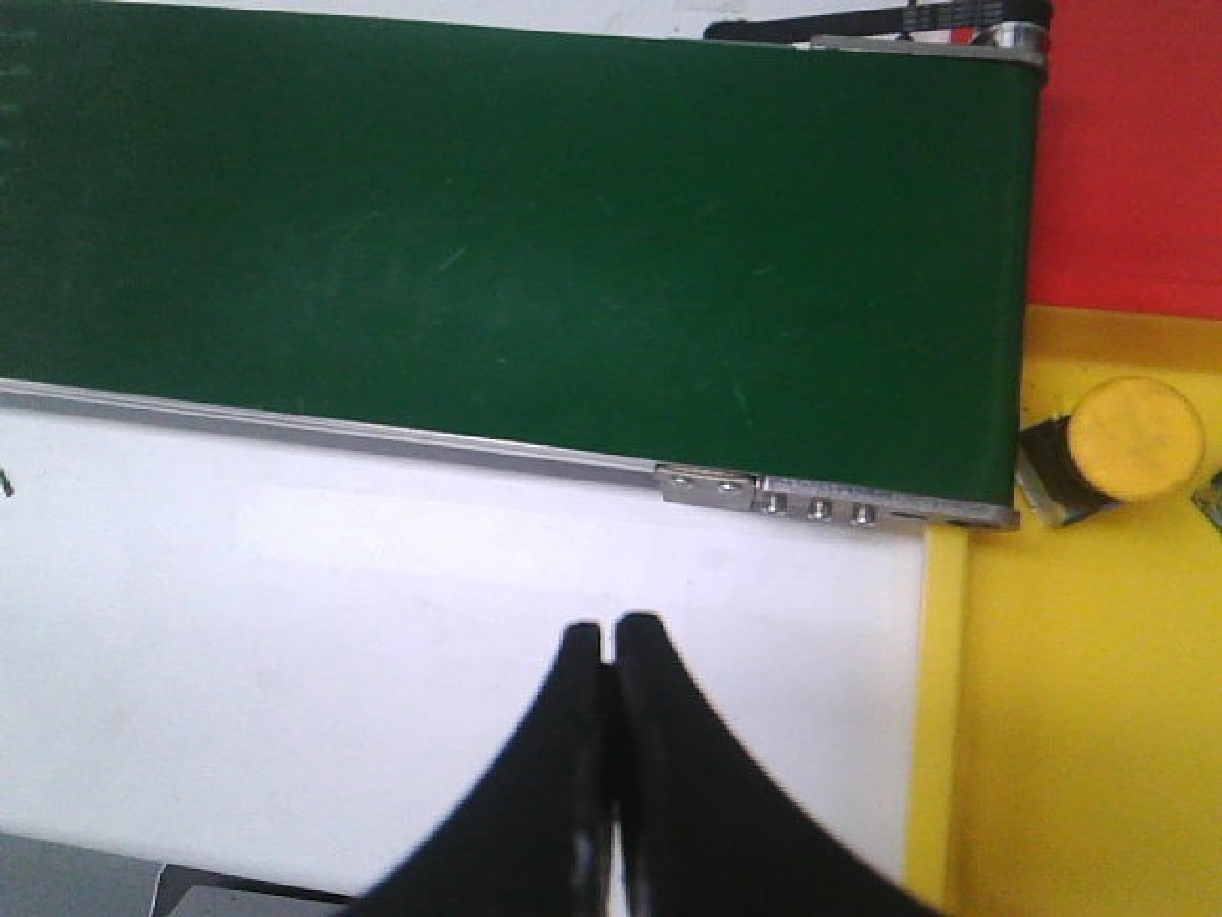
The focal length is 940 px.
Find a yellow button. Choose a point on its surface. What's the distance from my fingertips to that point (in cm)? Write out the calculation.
Where the fingertips would meet: pixel (629, 694), depth ≈ 11.7 cm
Yellow button: pixel (1135, 430), depth ≈ 28.1 cm
Forward = object depth - fingertip depth = 28.1 - 11.7 = 16.4 cm
Right of the fingertips ≈ 15.4 cm
Down from the fingertips ≈ -3.4 cm
Straight-line distance = √(forward² + right² + down²) = √(16.4² + 15.4² + (-3.4)²) = 22.8 cm
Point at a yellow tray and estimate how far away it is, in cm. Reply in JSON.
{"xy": [1066, 774], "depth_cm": 33.5}
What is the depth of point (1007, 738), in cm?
33.9
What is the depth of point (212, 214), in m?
0.333
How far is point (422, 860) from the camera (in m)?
0.068
